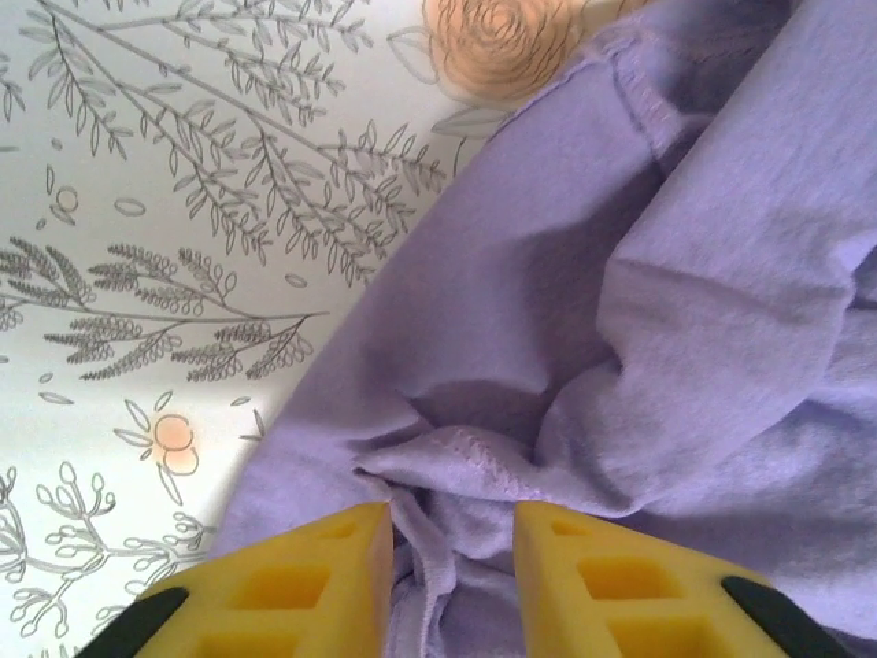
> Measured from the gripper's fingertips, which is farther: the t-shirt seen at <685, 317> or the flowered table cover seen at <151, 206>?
The flowered table cover
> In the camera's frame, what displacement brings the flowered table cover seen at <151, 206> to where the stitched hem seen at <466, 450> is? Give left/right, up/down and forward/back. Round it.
8cm right, 6cm down, 1cm back
